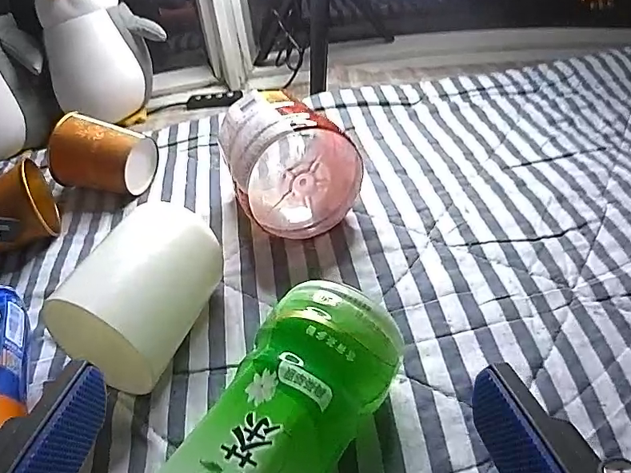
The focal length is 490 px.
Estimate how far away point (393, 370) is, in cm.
21.1
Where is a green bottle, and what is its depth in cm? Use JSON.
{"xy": [251, 470], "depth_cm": 16.3}
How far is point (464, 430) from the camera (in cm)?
21.8
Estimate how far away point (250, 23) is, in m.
0.59
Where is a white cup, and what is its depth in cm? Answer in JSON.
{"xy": [126, 308], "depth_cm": 23.4}
